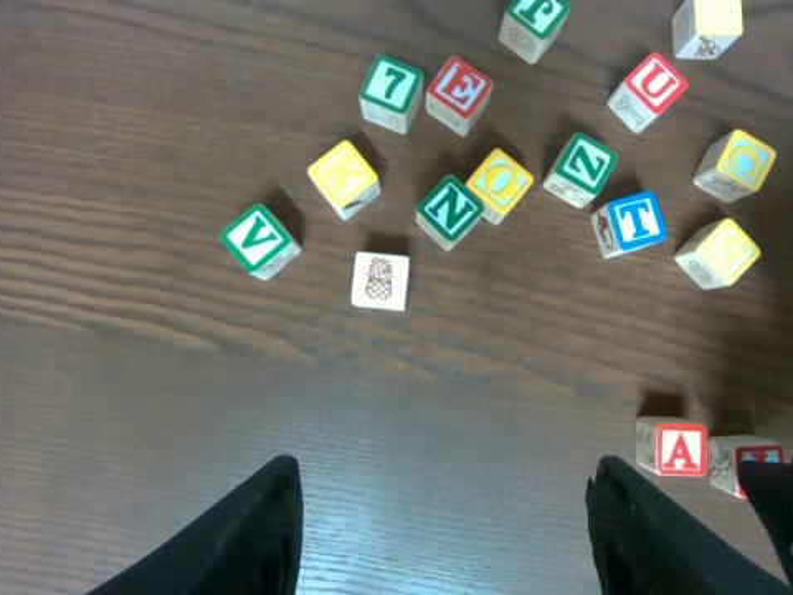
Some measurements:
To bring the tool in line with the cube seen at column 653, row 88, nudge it right.
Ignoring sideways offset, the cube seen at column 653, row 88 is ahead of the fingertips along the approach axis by 0.27 m.
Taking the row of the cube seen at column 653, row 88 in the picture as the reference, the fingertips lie below it.
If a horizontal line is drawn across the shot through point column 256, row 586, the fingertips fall above it.
